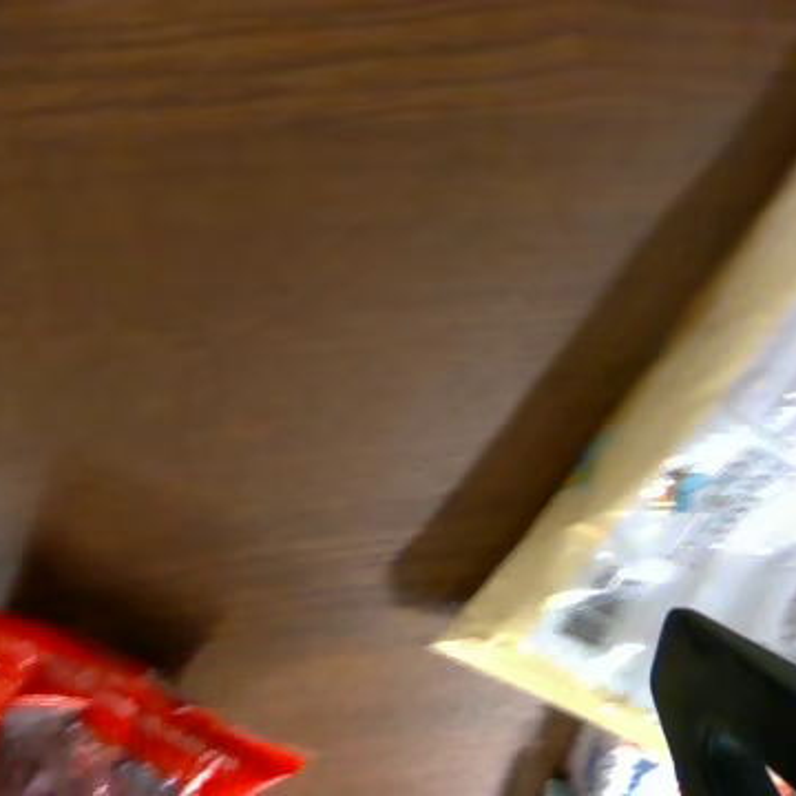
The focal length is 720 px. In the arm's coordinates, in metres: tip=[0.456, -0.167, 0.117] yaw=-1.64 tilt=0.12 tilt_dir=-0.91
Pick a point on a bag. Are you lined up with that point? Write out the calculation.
Bag: at (794, 463)
Going straight down, the gripper lands at: (268, 360)
Error right in the picture: about 0.148 m
Error up in the picture: about -0.024 m
Picture right, in the arm's axes = (cos(yaw), sin(yaw)) = (cos(-1.64), sin(-1.64)) = (-0.069, -0.998)
Picture up, in the arm's axes = (-sin(yaw), cos(yaw)) = (0.998, -0.069)
Move = error right * picture right + error up * picture up = 0.148 * (-0.069, -0.998) + (-0.024) * (0.998, -0.069) = (-0.034, -0.146) m
New position = tip + move = (0.456, -0.167) + (-0.034, -0.146) = (0.422, -0.313) m
Distance to move = sqrt((-0.034)^2 + (-0.146)^2) = 0.150 m
Lined up (within 0.02 m)? 0.150 >= 0.02, so no
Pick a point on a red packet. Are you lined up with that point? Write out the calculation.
Red packet: at (96, 719)
Going straight down, the gripper lands at: (268, 360)
Error right in the picture: about -0.052 m
Error up in the picture: about -0.096 m
Picture right, in the arm's axes = (cos(yaw), sin(yaw)) = (cos(-1.64), sin(-1.64)) = (-0.069, -0.998)
Picture up, in the arm's axes = (-sin(yaw), cos(yaw)) = (0.998, -0.069)
Move = error right * picture right + error up * picture up = -0.052 * (-0.069, -0.998) + (-0.096) * (0.998, -0.069) = (-0.092, 0.059) m
New position = tip + move = (0.456, -0.167) + (-0.092, 0.059) = (0.364, -0.108) m
Distance to move = sqrt((-0.092)^2 + 0.059^2) = 0.109 m
Lined up (within 0.02 m)? 0.109 >= 0.02, so no
